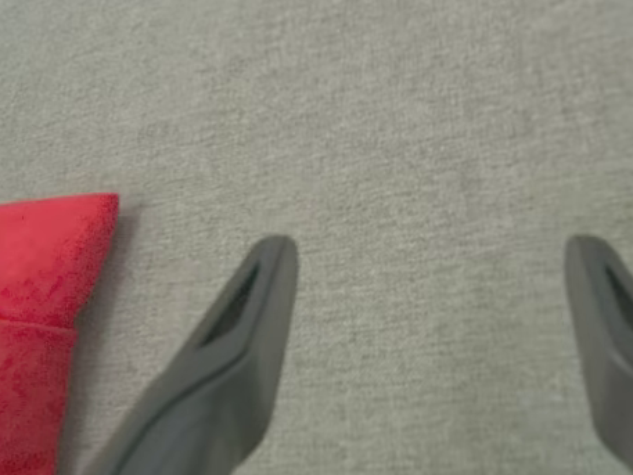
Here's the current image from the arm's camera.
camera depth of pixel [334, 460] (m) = 0.155
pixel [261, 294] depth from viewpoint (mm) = 95
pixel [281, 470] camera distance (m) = 0.160
